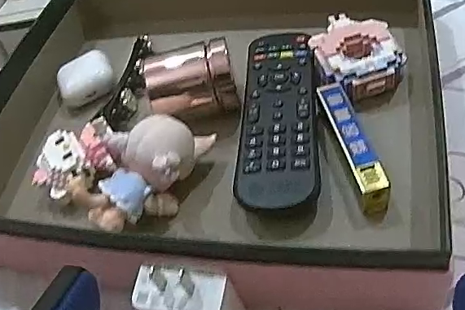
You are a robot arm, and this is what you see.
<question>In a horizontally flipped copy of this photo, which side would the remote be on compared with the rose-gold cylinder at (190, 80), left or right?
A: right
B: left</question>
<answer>B</answer>
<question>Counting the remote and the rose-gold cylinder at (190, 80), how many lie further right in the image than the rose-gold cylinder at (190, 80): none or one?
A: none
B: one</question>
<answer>B</answer>
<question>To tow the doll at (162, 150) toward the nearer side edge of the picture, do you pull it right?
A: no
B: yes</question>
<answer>A</answer>
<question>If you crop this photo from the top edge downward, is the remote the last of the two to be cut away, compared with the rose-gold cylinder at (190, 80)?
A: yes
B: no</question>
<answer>A</answer>
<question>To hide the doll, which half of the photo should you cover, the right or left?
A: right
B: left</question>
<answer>B</answer>
